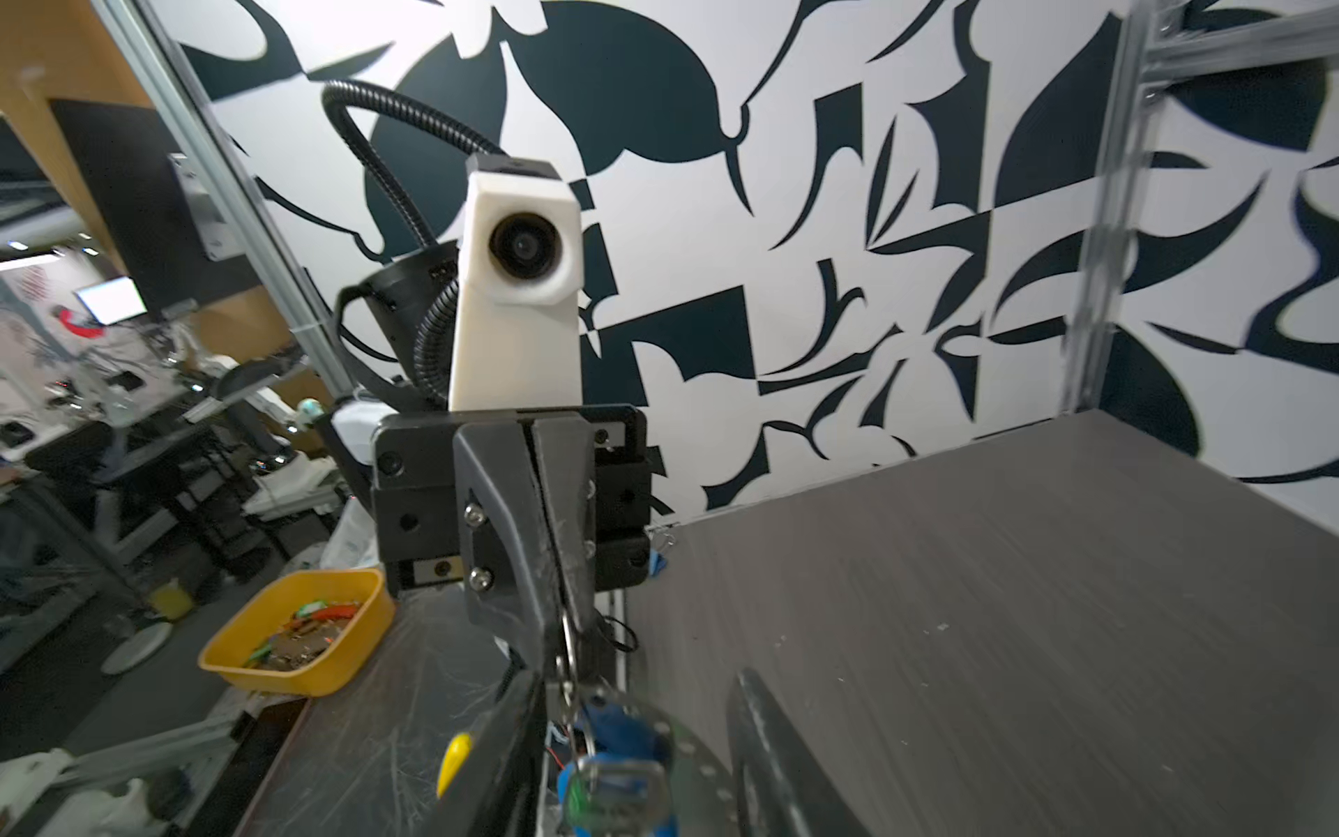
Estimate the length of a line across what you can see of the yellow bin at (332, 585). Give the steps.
True size: about 25.4 cm
Opposite edges: (214, 635), (385, 631)
Size in the image = sqrt((385 - 214)^2 + (635 - 631)^2) = 171 px
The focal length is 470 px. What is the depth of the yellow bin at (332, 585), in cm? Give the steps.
Depth = focal length * true size / size in the image = 470 * 25.4 / 171 = 69.8 cm
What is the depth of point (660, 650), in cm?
54.7
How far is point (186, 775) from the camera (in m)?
0.568
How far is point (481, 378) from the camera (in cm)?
16.5
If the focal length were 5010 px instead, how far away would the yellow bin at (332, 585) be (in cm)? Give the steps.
Depth = focal length * true size / size in the image = 5010 * 25.4 / 171 = 744.2 cm
